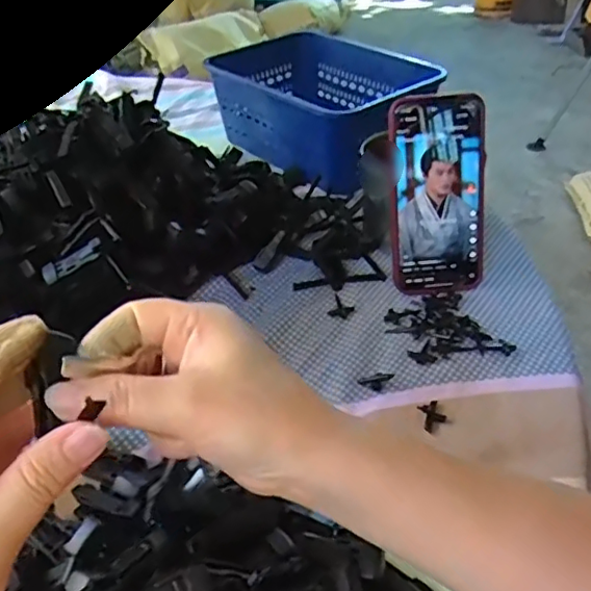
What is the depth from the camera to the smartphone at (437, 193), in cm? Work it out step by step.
Edge pixels: (436, 93), (436, 292)
Actual span parallel to the image plane ≈ 16.4 cm
Span in pixels = 292 - 93 = 199 px
Focal length ≈ 610 px
Distance = focal length * actual span / span in pixels = 610 * 16.4 / 199 = 50.3 cm
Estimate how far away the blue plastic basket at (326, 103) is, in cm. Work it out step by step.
Edge pixels: (206, 61), (446, 74)
Actual span parallel to the image plane ≈ 28.6 cm
Span in pixels = sqrt((446 - 206)^2 + (74 - 61)^2) = 240 px
Distance = focal length * actual span / span in pixels = 610 * 28.6 / 240 = 72.7 cm
